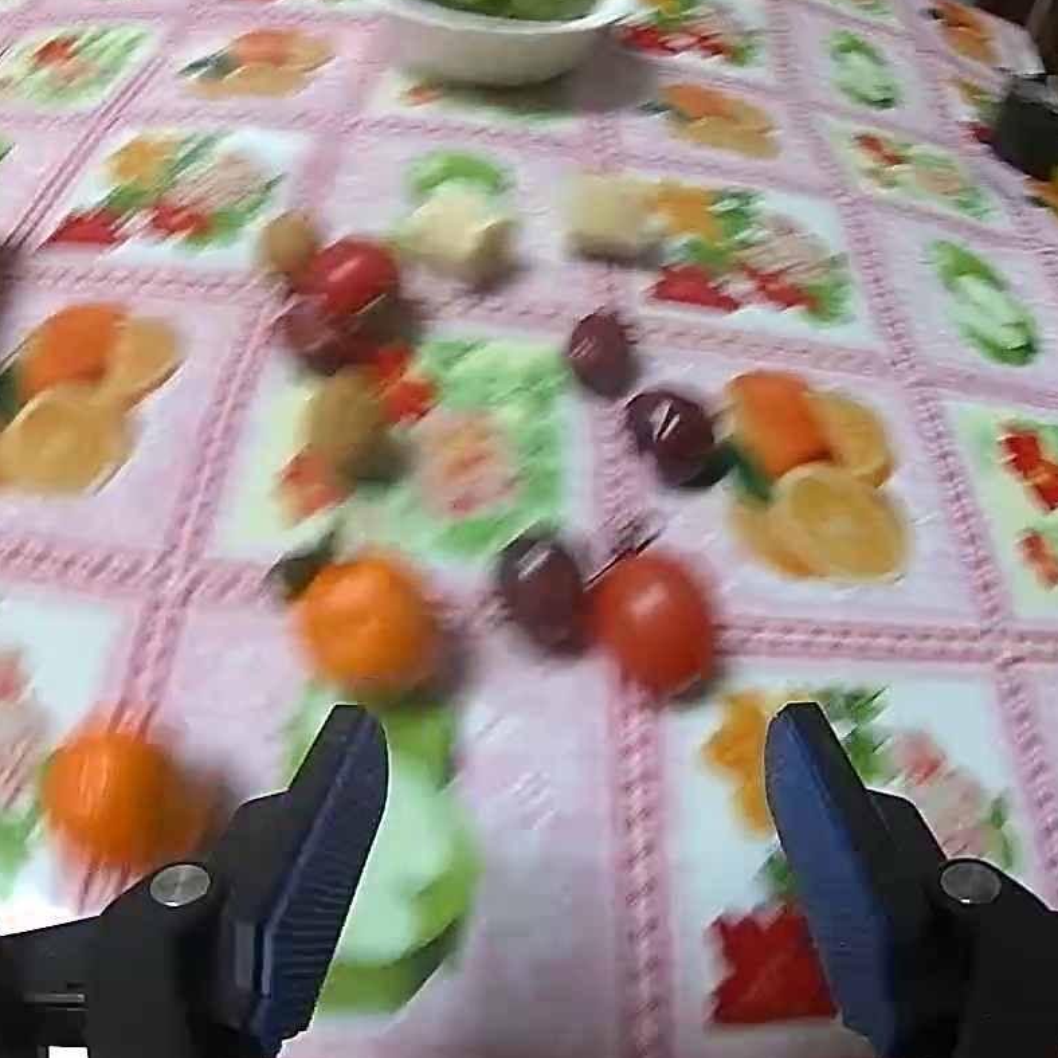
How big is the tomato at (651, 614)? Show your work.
Real span ≈ 3.5 cm
Endpoints: (607, 568), (708, 674)
Apparent span = √((708 - 607)² + (674 - 568)²) = 146 px
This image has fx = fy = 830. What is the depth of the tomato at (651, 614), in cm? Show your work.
Distance from the camera = focal length · real span / apparent span = 830 · 3.5 / 146 = 19.9 cm
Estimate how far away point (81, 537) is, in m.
0.201
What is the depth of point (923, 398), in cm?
29.9
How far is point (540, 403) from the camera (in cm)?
26.1
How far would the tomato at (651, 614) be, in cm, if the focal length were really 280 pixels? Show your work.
Distance from the camera = focal length · real span / apparent span = 280 · 3.5 / 146 = 6.7 cm
